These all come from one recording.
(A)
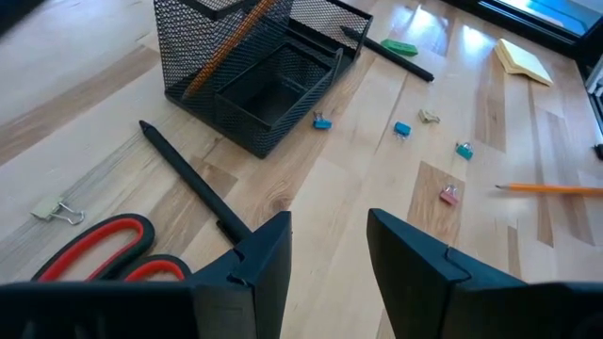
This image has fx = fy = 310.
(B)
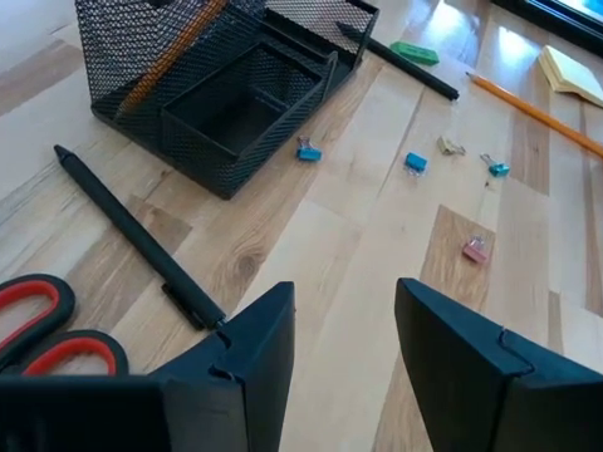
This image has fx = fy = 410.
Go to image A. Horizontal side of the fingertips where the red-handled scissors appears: left
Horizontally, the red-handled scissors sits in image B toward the left.
